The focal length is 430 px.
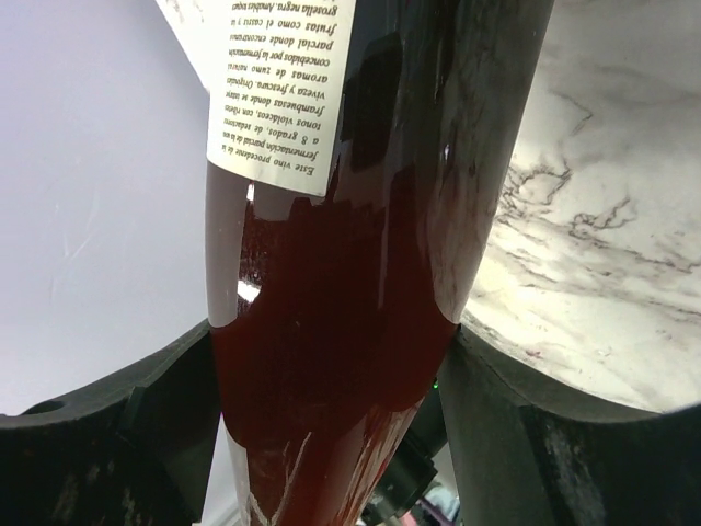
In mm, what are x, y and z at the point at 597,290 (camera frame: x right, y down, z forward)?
(115, 12, 200)

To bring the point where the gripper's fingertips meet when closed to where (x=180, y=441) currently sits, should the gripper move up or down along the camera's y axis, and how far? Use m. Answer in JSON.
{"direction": "down", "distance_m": 0.019}

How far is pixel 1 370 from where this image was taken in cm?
45.7

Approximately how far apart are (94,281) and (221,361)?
458 mm

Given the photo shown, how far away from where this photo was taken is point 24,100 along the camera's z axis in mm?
393

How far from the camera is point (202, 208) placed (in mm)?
524

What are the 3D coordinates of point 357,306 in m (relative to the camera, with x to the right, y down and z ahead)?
(0.001, 0.008, 0.088)

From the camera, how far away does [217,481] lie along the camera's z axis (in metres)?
0.670

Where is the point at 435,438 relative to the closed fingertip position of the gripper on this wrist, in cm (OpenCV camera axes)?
(8.4, 14.6, 26.1)

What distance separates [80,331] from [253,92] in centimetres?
52.0

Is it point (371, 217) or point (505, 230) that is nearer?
point (371, 217)

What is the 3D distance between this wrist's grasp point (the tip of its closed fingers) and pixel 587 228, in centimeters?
11.6

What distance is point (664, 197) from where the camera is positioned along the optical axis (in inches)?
5.77

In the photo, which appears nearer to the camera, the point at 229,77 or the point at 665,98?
the point at 229,77

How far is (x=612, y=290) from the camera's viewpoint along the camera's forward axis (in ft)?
0.632

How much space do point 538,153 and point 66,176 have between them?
17.74 inches

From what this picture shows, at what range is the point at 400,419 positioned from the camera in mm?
109

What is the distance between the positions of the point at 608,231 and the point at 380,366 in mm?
131

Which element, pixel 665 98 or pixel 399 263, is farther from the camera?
pixel 665 98

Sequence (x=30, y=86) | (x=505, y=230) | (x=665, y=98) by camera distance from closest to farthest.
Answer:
1. (x=665, y=98)
2. (x=505, y=230)
3. (x=30, y=86)

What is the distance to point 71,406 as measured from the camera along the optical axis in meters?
0.073

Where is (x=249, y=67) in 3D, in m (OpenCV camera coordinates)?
(-0.019, -0.036, 0.077)

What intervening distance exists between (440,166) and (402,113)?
0.52 inches

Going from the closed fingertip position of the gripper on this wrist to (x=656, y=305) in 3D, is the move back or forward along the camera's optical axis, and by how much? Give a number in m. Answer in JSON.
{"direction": "forward", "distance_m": 0.030}

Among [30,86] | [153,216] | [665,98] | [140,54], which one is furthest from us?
[153,216]

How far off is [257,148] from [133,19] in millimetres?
449

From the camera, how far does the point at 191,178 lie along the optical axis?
0.503 m
